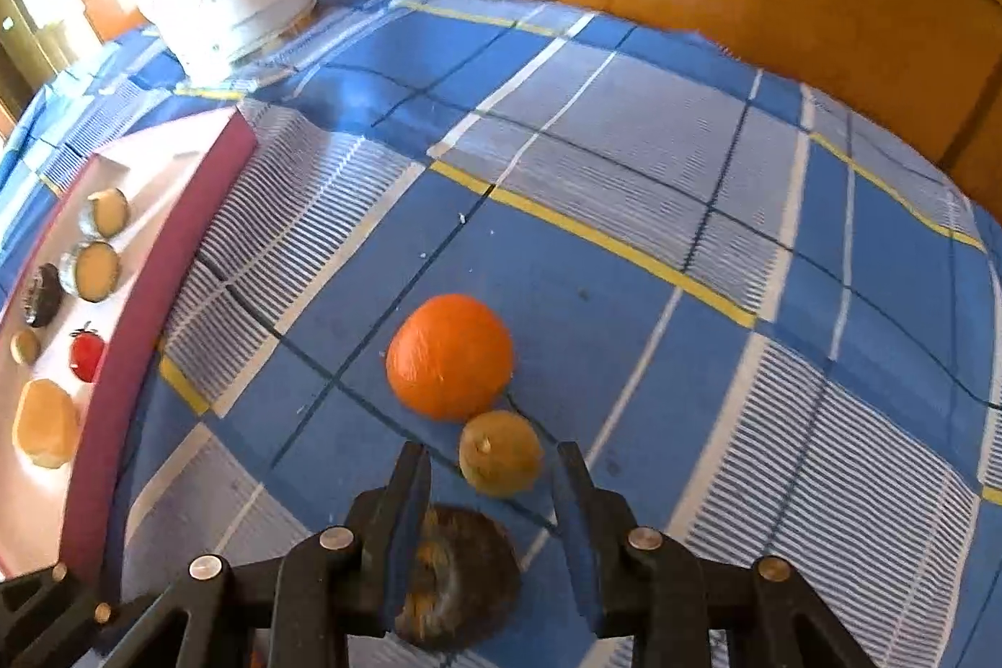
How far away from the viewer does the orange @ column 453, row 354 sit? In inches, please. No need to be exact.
5
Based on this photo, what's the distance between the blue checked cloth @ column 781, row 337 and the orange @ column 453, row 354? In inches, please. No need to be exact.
5
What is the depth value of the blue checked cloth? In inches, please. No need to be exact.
6
